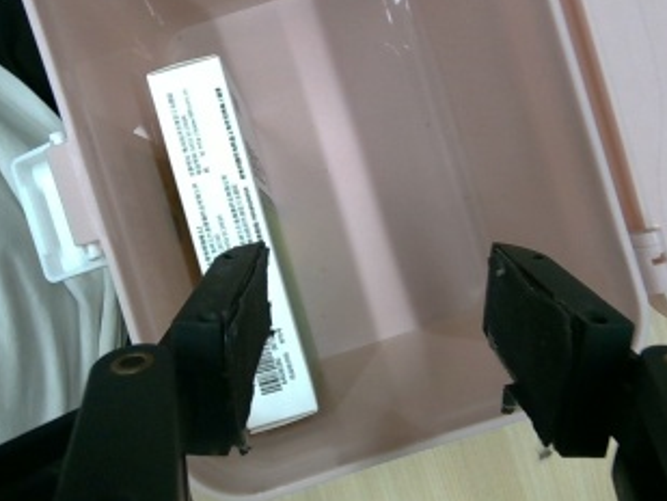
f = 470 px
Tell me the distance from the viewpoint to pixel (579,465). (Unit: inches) About 10.9 inches
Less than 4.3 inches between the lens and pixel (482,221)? No
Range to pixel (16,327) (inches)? About 10.6 inches
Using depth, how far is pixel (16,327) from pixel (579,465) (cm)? About 34.0 centimeters
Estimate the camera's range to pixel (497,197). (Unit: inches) About 8.9 inches
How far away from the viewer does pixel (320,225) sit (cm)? About 27.1 centimeters
